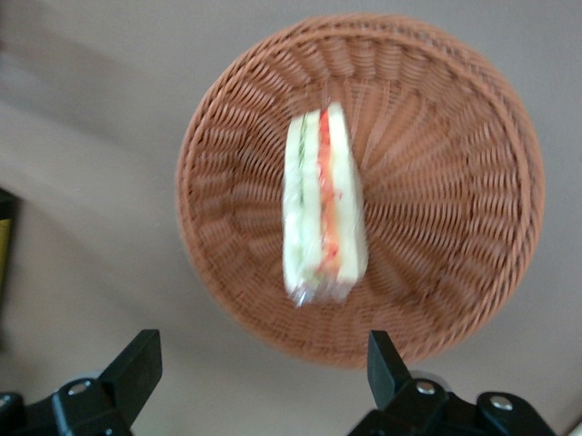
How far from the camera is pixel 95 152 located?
37.8 cm

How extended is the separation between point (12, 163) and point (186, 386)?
1.101 ft

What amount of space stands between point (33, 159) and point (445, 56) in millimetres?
431

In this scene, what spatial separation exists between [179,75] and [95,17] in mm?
99

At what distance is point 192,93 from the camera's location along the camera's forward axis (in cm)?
33.9

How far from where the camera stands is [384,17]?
0.246 meters

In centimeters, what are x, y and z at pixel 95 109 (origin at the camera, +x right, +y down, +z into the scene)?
(-20.6, -11.8, 36.4)

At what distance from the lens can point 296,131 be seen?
0.948 ft

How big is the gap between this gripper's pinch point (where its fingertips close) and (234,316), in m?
0.179

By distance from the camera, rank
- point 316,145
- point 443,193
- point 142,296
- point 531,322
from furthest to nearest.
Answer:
point 142,296, point 531,322, point 443,193, point 316,145

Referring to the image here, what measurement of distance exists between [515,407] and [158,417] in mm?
491

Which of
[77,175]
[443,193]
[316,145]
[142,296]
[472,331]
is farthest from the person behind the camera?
[142,296]

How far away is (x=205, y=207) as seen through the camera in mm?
333

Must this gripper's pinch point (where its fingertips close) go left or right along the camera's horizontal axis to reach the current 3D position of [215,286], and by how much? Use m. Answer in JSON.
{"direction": "left", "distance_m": 0.062}

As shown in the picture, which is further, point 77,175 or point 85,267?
point 85,267

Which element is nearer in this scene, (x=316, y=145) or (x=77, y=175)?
(x=316, y=145)

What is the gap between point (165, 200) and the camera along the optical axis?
1.235 feet

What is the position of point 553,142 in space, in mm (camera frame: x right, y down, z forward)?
(213, -66, 287)

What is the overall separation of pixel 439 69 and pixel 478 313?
19.3 cm

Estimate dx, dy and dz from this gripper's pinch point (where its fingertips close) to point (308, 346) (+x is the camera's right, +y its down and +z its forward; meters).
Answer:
(0.027, 0.066, 0.173)

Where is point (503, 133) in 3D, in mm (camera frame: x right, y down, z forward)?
(152, -65, 254)

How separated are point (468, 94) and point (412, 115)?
0.050 m

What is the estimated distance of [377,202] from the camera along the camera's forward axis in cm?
32.4

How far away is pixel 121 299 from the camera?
0.426 m

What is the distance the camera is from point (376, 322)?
339mm

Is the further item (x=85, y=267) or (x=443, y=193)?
(x=85, y=267)

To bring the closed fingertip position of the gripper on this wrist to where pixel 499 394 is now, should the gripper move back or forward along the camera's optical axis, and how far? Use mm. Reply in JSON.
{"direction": "back", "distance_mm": 66}
